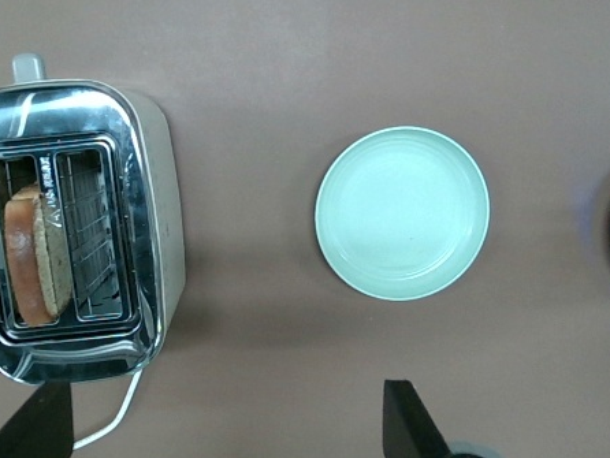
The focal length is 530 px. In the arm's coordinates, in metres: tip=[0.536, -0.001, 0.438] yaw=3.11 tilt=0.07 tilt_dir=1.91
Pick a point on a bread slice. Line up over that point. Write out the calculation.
Bread slice: pixel (37, 260)
Spot straight below the gripper: (244, 188)
Gap right in the image ≈ -0.150 m
Gap up in the image ≈ -0.019 m
Image right, in the arm's axes = (cos(yaw), sin(yaw)) = (cos(3.11), sin(3.11)) = (-1.000, 0.032)
Image up, in the arm's axes = (-sin(yaw), cos(yaw)) = (-0.032, -1.000)
Move = gap right * image right + gap up * image up = -0.150 * (-1.000, 0.032) + (-0.019) * (-0.032, -1.000) = (0.151, 0.014) m
New position = tip + move = (0.536, -0.001) + (0.151, 0.014) = (0.687, 0.013) m
Length of the move = sqrt(0.151^2 + 0.014^2) = 0.152 m
Lined up to begin with (within 0.02 m)? 0.152 >= 0.02, so no
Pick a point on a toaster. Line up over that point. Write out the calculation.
Toaster: pixel (89, 141)
Spot straight below the gripper: (244, 188)
Gap right in the image ≈ -0.118 m
Gap up in the image ≈ 0.066 m
Image right, in the arm's axes = (cos(yaw), sin(yaw)) = (cos(3.11), sin(3.11)) = (-1.000, 0.032)
Image up, in the arm's axes = (-sin(yaw), cos(yaw)) = (-0.032, -1.000)
Move = gap right * image right + gap up * image up = -0.118 * (-1.000, 0.032) + 0.066 * (-0.032, -1.000) = (0.116, -0.070) m
New position = tip + move = (0.536, -0.001) + (0.116, -0.070) = (0.652, -0.071) m
Length of the move = sqrt(0.116^2 + (-0.070)^2) = 0.135 m
Lined up to begin with (within 0.02 m)? 0.135 >= 0.02, so no
